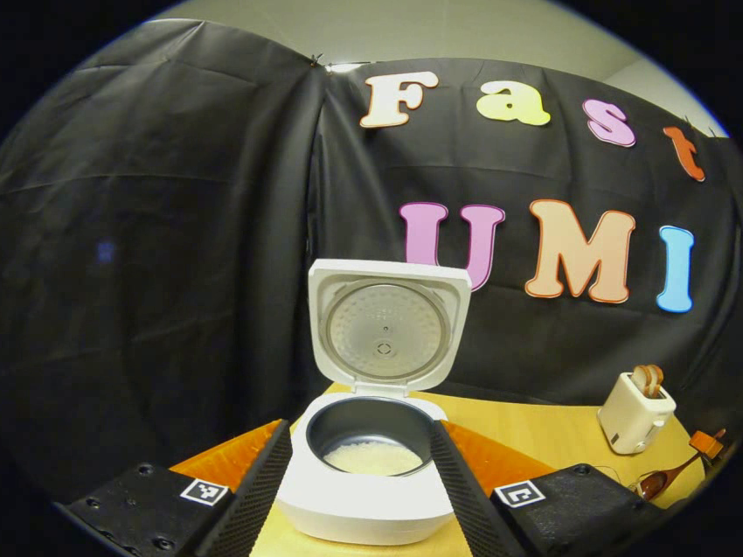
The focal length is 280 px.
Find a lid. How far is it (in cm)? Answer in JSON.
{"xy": [386, 304], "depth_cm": 38.4}
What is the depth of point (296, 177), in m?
0.729
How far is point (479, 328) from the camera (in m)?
0.740
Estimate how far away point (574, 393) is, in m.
0.643
